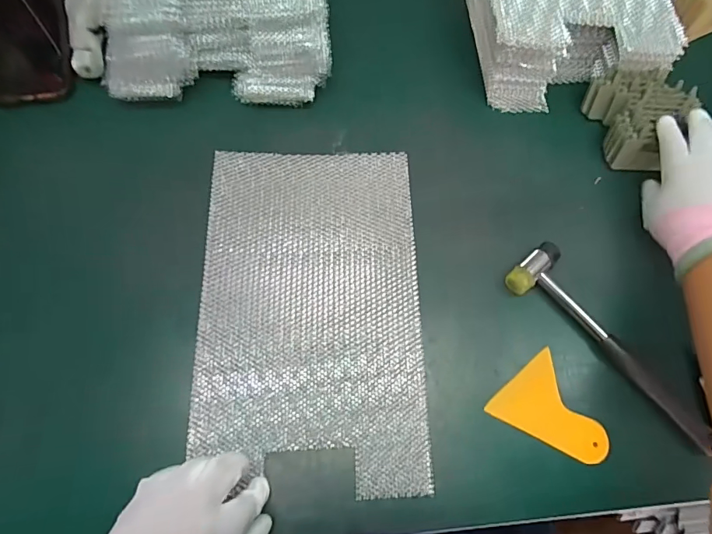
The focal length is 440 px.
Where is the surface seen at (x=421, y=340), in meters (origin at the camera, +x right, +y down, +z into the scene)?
(0.062, 0.069, 0.407)

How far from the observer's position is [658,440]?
1.197 feet

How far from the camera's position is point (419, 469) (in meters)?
0.370

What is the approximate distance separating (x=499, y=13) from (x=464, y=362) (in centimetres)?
35.2

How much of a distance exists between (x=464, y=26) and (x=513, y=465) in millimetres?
503

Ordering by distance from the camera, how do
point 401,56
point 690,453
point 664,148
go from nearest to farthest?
point 690,453
point 664,148
point 401,56

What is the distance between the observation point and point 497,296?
1.412 feet

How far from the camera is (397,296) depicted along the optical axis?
16.61 inches

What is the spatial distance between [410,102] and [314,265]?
8.75 inches

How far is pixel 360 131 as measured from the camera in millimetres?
491

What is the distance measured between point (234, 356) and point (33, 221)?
252 mm

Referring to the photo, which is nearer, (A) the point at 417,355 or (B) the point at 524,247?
(A) the point at 417,355

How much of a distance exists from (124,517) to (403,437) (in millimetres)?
210

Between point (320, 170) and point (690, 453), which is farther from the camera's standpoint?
point (320, 170)

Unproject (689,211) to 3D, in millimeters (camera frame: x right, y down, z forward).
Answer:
(315, -53, 392)

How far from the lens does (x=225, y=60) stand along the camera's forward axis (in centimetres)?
48.6

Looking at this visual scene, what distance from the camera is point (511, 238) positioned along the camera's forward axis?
18.00 inches

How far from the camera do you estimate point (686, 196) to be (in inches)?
15.65

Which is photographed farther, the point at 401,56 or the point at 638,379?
the point at 401,56

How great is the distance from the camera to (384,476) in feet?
1.216

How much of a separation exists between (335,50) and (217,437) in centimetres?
42.6

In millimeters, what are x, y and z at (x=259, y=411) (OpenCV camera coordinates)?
(-82, 125, 392)

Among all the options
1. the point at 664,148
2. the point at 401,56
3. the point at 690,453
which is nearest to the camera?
the point at 690,453
